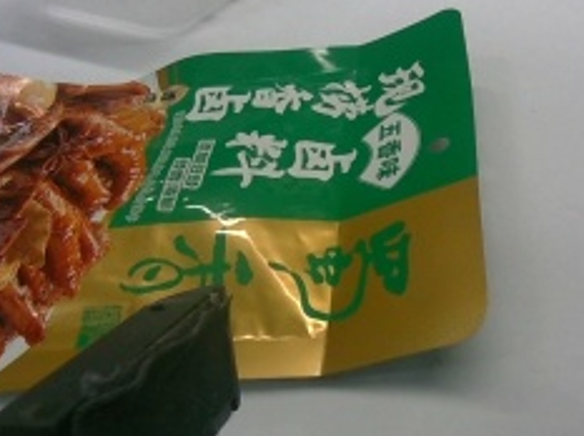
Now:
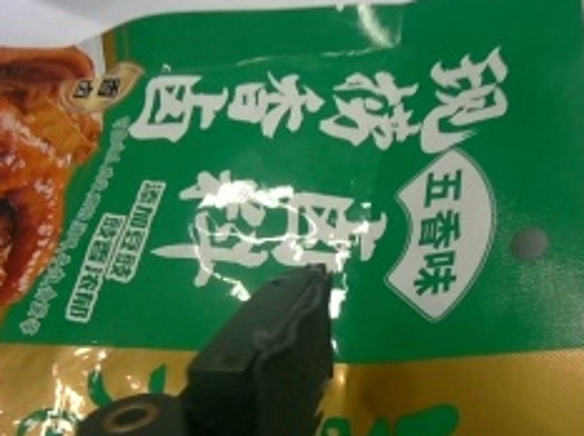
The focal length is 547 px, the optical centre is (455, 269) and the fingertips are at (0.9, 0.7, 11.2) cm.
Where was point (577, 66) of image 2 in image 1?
[463, 65]
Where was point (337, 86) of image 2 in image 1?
[320, 88]
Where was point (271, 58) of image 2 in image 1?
[275, 77]
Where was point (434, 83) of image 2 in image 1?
[381, 83]
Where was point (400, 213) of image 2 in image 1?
[365, 147]
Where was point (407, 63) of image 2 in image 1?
[363, 75]
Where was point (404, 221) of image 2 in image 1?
[368, 150]
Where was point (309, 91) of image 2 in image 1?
[303, 90]
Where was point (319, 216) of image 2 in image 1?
[315, 153]
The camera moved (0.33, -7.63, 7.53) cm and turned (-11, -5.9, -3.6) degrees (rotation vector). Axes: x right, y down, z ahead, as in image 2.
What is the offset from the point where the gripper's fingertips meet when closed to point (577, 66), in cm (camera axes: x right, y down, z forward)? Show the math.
Match in image 1: (463, 65)
Lens distortion: small
Corrected for the turn = (463, 65) rotated by (11, 5.9, 3.6) degrees = (541, -65)
Disparity in y = -65 - 66 = -131 px
Pixels from centre = -65 - 269 = -334 px
Depth = (focal length * move down - pixels from centre * move ahead) / disparity = (547 * (-7.63) - (-334) * 7.53) / (-131) = (-4173.61 - (-2515.02)) / (-131) = -1658.59 / (-131) = 12.7 cm
Right of the camera = (x - centre x) * depth / focal length = (577 - 455) * 12.7 / 547 = 2.8 cm
Down from the camera = (y - centre y) * depth / focal length = (66 - 269) * 12.7 / 547 = -4.7 cm
Offset = (right, down, depth) - fingertips = (2.8, -4.7, 12.7) - (0.9, 0.7, 11.2) = (1.9, -5.4, 1.5) cm
Between the fingers? no
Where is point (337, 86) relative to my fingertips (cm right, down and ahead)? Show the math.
Match in image 1: (320, 88)
Lens distortion: small
Corrected for the turn = (320, 88) rotated by (11, 5.9, 3.6) degrees = (385, -40)
Disparity in y = -40 - 86 = -126 px
Pixels from centre = -40 - 269 = -309 px
Depth = (focal length * move down - pixels from centre * move ahead) / disparity = (547 * (-7.63) - (-309) * 7.53) / (-126) = (-4173.61 - (-2326.77)) / (-126) = -1846.84 / (-126) = 14.7 cm
Right of the camera = (x - centre x) * depth / focal length = (337 - 455) * 14.7 / 547 = -3.2 cm
Down from the camera = (y - centre y) * depth / focal length = (86 - 269) * 14.7 / 547 = -4.9 cm
Offset = (right, down, depth) - fingertips = (-3.2, -4.9, 14.7) - (0.9, 0.7, 11.2) = (-4.1, -5.6, 3.5) cm
Between the fingers? no
